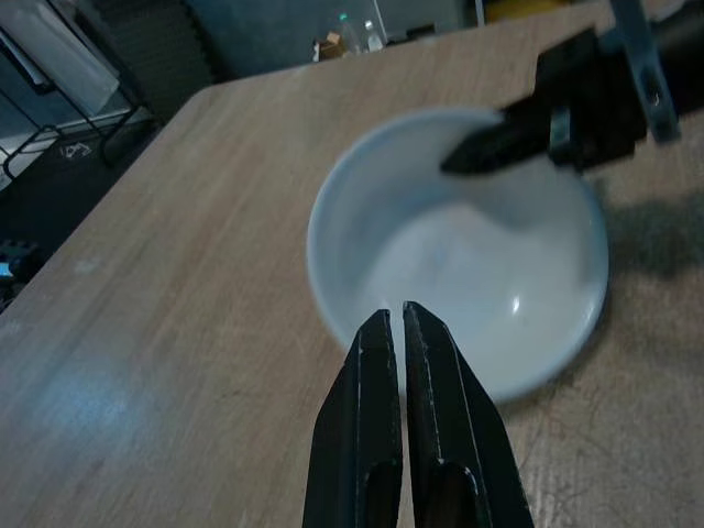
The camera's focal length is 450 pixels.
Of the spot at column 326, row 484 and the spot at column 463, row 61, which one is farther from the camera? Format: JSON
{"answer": "spot at column 463, row 61"}
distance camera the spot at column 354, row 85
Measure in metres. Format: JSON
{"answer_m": 0.485}
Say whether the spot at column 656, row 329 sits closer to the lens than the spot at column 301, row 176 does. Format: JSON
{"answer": true}
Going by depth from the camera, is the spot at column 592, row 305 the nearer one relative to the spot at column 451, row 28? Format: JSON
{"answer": true}
